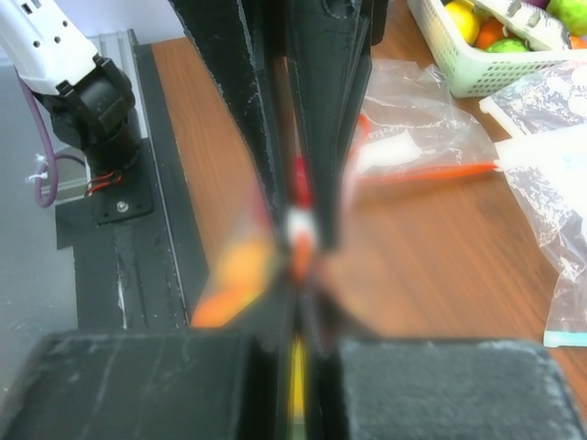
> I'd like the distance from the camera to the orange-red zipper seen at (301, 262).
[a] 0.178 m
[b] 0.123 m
b
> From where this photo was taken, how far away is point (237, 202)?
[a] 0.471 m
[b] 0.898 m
a
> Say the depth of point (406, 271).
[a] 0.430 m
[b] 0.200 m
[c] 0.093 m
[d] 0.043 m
a
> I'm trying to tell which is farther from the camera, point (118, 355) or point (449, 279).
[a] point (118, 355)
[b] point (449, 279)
b
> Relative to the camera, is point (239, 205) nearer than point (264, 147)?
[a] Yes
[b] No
b
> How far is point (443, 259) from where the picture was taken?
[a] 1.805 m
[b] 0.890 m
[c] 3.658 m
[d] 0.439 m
d
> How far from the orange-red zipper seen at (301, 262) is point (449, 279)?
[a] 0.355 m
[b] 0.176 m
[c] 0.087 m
a
